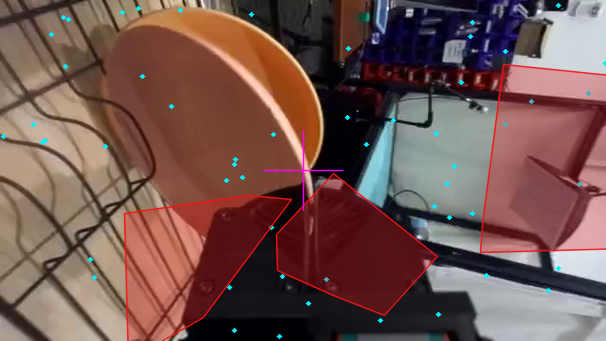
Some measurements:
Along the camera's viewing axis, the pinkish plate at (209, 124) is 0.7 ft out.
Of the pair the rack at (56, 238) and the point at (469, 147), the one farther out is the point at (469, 147).
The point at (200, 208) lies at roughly 0.9 ft from the camera.
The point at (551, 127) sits 7.1 ft from the camera.
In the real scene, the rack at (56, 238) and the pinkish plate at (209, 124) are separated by 0.5 ft, point to point.
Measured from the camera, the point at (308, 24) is 9.7 ft away.
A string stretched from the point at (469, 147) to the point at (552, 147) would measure 1.6 ft.
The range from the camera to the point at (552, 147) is 7.2 ft.
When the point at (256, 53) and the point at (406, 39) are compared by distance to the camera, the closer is the point at (256, 53).
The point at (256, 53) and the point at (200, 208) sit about 0.4 ft from each other.
